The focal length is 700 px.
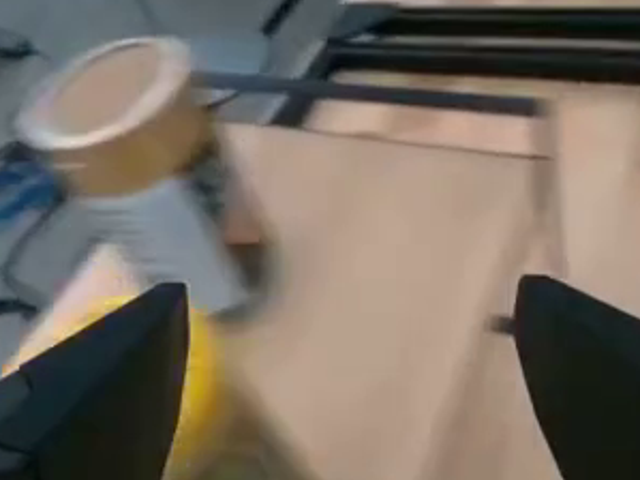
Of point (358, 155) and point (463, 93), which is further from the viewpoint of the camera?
point (463, 93)

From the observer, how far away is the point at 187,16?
2.391 m

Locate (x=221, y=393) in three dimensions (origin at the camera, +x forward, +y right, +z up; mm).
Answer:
(158, -22, -34)

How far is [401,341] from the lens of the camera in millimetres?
266

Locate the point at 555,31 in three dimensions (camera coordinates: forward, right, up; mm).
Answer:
(571, 195, 174)

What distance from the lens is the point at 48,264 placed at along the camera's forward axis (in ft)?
5.731

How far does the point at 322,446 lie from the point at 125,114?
0.132 metres

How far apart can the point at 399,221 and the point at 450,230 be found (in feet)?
0.076

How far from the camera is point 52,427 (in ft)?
0.202

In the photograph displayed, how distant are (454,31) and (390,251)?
379mm

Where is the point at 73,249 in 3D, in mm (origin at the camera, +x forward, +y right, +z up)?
(1759, -632, -23)

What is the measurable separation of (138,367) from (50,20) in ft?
9.706

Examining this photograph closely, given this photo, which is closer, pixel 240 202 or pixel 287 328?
pixel 240 202

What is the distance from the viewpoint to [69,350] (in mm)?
78

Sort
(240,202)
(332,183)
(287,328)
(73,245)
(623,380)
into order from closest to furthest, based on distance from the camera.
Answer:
(623,380), (240,202), (287,328), (332,183), (73,245)

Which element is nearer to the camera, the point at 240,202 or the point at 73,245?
the point at 240,202

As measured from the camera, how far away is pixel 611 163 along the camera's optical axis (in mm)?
482

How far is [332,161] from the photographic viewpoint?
0.342 metres

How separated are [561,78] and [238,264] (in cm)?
38.3

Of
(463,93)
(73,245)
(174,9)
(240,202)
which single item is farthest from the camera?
(174,9)

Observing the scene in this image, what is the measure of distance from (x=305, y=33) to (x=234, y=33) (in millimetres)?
258

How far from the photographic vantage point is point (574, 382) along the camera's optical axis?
0.091 meters

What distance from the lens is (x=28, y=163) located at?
6.770ft
